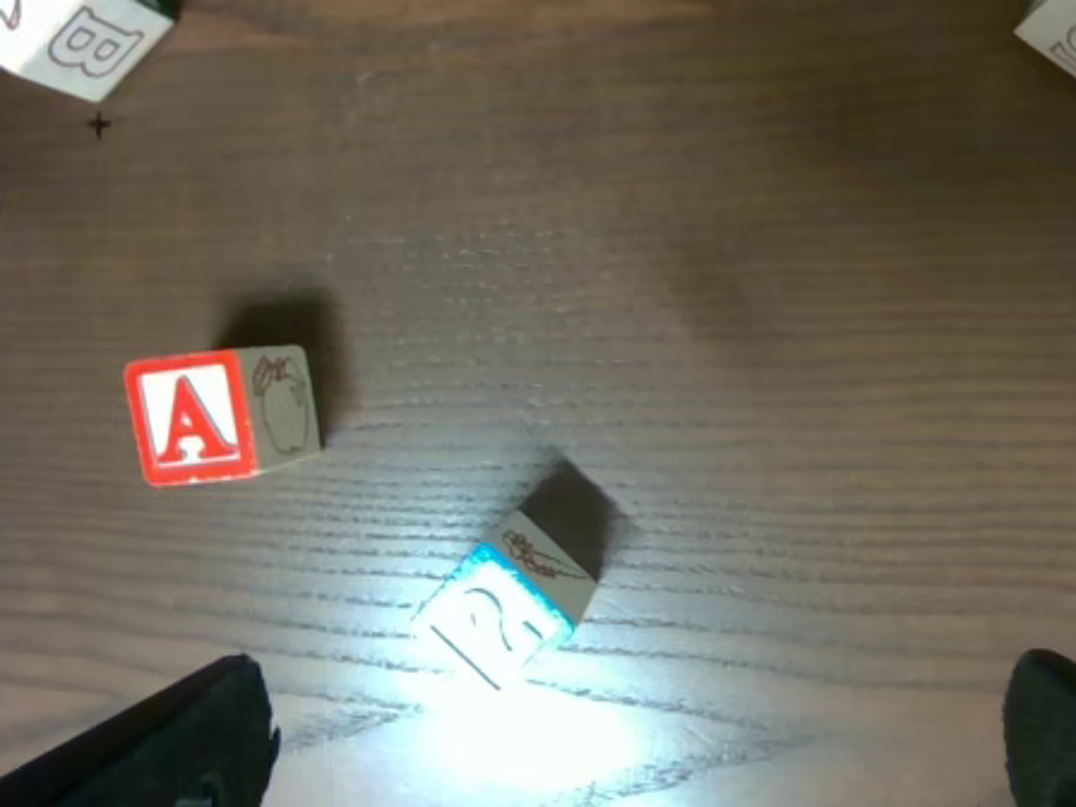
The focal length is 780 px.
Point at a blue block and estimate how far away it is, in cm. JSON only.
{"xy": [510, 589], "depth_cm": 17.5}
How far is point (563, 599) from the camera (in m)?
0.180
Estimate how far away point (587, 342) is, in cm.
19.5
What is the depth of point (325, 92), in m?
0.194
